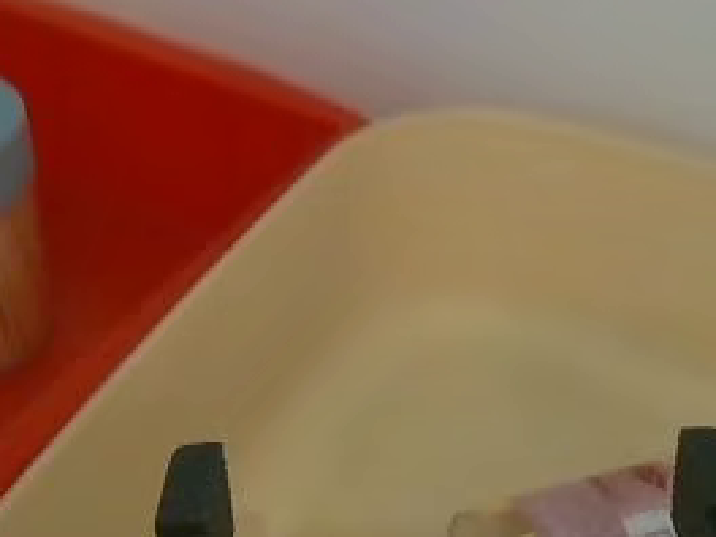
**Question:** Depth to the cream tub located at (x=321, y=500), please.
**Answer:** I'd say 31.0 cm.

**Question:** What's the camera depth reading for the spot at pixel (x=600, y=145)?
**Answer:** I'd say 32.7 cm.

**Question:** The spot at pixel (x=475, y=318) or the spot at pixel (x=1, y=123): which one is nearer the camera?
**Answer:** The spot at pixel (x=1, y=123) is nearer.

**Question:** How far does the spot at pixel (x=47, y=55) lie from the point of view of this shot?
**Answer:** Around 37.9 cm.

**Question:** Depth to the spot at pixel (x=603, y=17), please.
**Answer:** Roughly 35.4 cm from the viewpoint.

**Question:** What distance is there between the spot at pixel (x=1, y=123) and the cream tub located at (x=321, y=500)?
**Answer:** Best guess: 13.8 cm.

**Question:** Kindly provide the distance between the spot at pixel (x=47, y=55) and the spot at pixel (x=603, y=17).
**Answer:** Estimated: 19.4 cm.

